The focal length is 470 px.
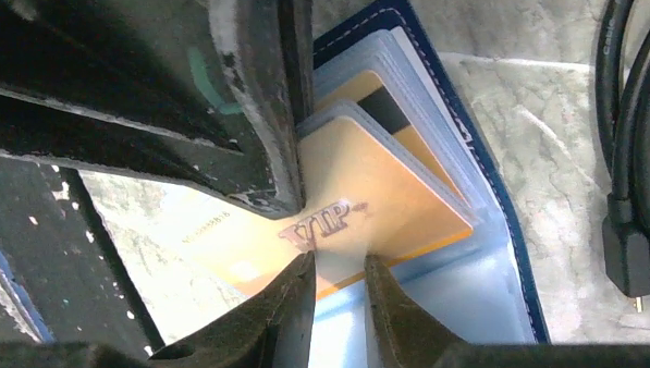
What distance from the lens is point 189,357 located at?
70 mm

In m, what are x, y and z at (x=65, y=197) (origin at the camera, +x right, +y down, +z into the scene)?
(-0.108, 0.006, 0.204)

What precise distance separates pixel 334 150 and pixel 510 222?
0.06 metres

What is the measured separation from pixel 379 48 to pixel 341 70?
0.01 metres

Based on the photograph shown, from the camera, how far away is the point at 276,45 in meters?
0.08

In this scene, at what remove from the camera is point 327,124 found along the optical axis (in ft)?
0.40

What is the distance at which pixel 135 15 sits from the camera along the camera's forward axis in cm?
7.4

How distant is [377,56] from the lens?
0.401ft

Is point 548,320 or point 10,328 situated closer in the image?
point 548,320

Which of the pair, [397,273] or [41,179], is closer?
[397,273]

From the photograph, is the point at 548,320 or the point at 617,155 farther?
the point at 548,320

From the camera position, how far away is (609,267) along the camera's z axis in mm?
128

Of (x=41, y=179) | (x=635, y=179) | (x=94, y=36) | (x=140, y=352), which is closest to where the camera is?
(x=94, y=36)

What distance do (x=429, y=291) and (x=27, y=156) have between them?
110mm

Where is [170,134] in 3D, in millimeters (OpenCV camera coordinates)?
(-30, -9, 93)

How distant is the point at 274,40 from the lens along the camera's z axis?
78mm

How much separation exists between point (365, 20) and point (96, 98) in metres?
0.08

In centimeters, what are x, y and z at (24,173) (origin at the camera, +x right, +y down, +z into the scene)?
(-12.6, -0.4, 20.7)

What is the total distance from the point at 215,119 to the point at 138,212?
11.8 centimetres

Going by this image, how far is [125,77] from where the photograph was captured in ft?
0.28

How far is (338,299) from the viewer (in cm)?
16.1

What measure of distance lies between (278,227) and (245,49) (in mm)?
86

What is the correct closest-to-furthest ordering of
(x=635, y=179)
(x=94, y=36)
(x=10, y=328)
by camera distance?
(x=94, y=36) < (x=635, y=179) < (x=10, y=328)
